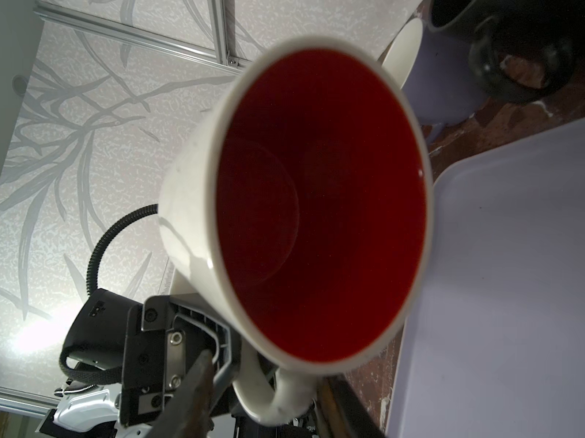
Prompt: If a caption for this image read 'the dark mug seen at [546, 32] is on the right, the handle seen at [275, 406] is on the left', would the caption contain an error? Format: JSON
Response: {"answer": "no"}

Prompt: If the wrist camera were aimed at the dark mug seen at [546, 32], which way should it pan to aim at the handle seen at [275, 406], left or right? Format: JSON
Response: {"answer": "left"}

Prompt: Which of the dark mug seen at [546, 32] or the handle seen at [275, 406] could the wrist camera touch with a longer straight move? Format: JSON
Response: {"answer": "the dark mug"}

